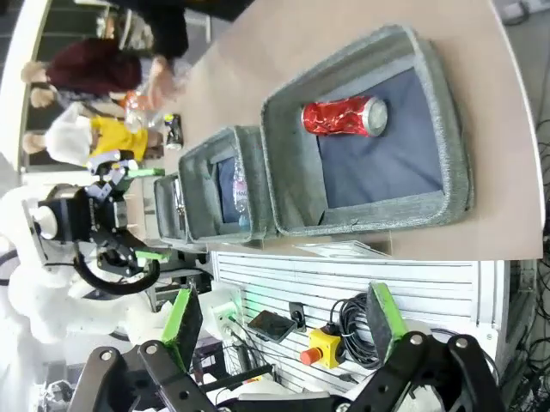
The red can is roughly 0.048 meters across.
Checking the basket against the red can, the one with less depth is the red can.
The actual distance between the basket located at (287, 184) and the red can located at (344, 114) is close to 0.158 meters.
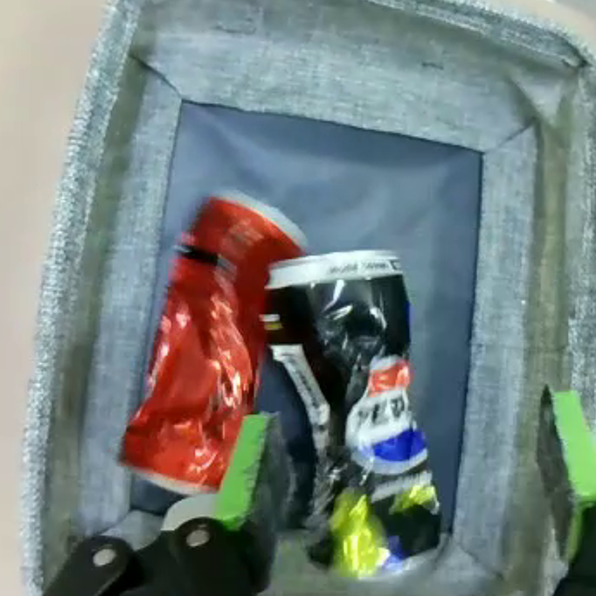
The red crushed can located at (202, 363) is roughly 0.046 meters across.
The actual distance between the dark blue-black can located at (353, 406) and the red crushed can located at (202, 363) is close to 0.066 meters.
